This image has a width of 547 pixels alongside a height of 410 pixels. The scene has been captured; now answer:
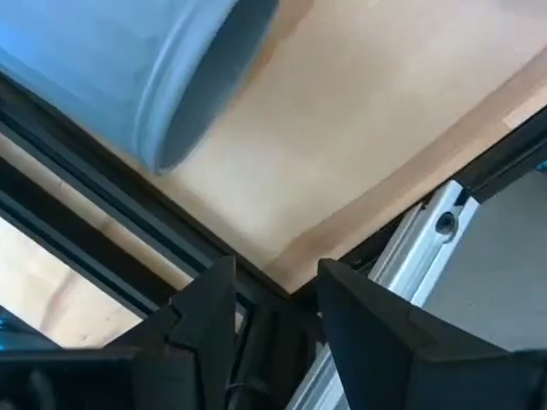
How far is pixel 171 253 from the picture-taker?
0.207m

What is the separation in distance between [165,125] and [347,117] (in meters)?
0.097

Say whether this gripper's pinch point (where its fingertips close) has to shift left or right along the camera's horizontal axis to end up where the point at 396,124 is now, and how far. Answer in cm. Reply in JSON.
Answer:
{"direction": "right", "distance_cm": 5.3}

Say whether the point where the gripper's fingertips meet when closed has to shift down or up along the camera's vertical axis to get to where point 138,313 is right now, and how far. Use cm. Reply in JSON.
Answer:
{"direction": "down", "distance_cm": 5.0}

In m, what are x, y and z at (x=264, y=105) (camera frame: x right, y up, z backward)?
(-0.004, 0.046, -0.173)

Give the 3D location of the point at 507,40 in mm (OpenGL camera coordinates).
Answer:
(89, 63, -148)

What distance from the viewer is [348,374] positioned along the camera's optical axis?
3.29 inches

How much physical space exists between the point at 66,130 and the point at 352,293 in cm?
17.1

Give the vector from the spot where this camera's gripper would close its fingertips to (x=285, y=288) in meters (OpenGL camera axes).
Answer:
(0.006, -0.031, -0.115)

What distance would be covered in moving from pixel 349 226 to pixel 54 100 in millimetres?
146

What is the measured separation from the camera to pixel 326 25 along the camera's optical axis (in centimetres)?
15.3

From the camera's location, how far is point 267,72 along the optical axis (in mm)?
166

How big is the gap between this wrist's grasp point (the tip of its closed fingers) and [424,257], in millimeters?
88

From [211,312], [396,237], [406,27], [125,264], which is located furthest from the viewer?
[125,264]

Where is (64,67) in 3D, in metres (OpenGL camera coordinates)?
(-0.055, 0.036, -0.093)

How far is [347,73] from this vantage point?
0.161 metres

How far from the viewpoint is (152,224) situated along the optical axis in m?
0.199

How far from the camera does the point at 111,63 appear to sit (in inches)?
3.49

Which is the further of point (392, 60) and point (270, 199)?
point (270, 199)

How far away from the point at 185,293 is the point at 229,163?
0.118 metres

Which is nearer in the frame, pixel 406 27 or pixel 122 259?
pixel 406 27

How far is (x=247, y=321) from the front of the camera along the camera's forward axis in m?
0.201

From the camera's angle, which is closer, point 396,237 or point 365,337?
point 365,337

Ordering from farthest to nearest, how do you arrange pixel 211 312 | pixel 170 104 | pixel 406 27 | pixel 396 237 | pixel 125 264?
pixel 125 264
pixel 396 237
pixel 406 27
pixel 170 104
pixel 211 312

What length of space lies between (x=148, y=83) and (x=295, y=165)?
0.105 metres

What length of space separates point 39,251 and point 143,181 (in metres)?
0.111

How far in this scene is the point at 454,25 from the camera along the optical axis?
148 mm
